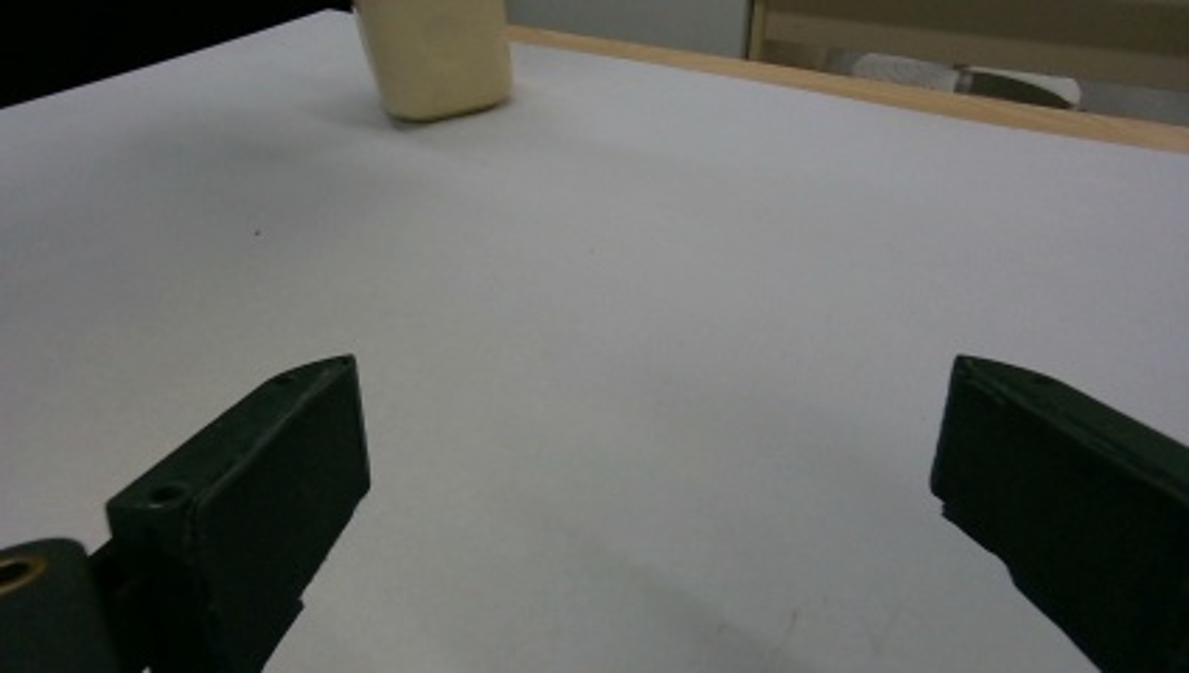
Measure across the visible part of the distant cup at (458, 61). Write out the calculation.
Real size ≈ 8.1 cm
Opposite edges: (368, 61), (508, 61)
Apparent size = 508 - 368 = 140 px
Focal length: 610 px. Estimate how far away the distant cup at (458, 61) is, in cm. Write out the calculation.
Distance from the camera = focal length × real size / apparent size = 610 × 8.1 / 140 = 35.3 cm
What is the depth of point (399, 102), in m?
0.36
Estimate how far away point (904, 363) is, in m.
0.20
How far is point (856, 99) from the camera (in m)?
0.37
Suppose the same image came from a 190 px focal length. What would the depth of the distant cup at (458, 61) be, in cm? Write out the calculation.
Distance from the camera = focal length × real size / apparent size = 190 × 8.1 / 140 = 11.0 cm
